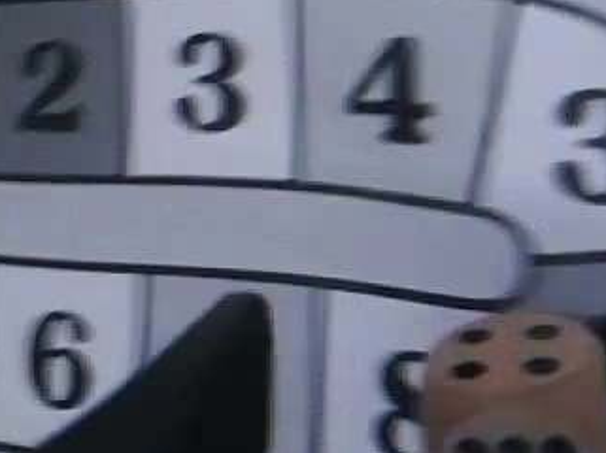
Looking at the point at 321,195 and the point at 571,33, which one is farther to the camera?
the point at 321,195

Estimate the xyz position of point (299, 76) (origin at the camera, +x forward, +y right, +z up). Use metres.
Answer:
(0.206, -0.001, 0.033)

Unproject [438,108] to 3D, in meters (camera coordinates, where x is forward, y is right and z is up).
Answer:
(0.191, 0.028, 0.024)

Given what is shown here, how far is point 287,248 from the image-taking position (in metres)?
0.209

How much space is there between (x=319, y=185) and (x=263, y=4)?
0.043 m

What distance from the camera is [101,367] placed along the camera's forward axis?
0.763ft

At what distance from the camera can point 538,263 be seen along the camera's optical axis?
7.19 inches

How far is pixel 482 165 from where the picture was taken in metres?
0.187

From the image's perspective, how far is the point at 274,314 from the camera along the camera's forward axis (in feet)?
0.690

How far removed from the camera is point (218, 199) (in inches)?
8.53

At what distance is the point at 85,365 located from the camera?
0.769ft

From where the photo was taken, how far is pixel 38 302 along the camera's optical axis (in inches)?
9.49

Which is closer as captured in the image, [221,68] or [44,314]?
[221,68]

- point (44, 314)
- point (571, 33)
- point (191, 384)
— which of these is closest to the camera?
point (191, 384)

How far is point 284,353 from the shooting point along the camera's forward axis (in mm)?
210

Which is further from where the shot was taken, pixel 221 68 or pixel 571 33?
pixel 221 68

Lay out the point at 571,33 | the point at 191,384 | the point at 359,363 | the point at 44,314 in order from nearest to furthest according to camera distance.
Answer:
the point at 191,384
the point at 571,33
the point at 359,363
the point at 44,314

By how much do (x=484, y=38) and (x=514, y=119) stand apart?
0.059ft

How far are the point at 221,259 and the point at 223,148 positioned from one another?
2.5cm

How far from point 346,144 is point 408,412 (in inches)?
2.27

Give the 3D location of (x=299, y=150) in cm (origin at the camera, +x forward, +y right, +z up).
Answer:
(20.7, -0.1, 1.7)

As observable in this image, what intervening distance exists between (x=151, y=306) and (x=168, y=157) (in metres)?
0.035
